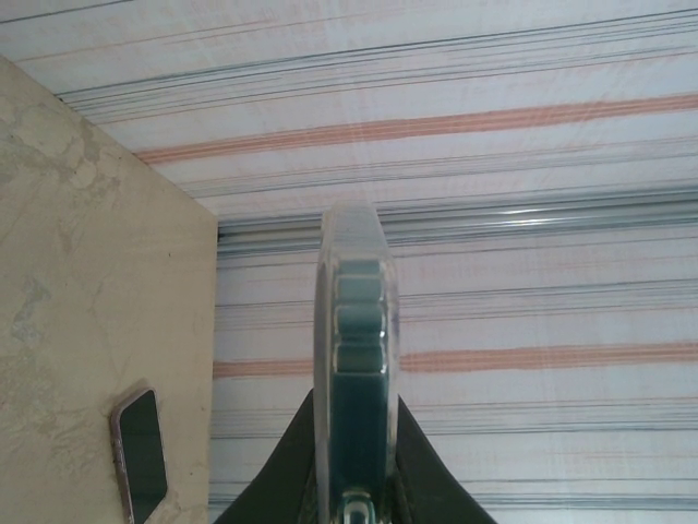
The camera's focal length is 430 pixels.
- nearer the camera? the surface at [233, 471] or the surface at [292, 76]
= surface at [292, 76]
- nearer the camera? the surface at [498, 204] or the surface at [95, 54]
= surface at [95, 54]
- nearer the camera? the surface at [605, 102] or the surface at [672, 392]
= surface at [605, 102]
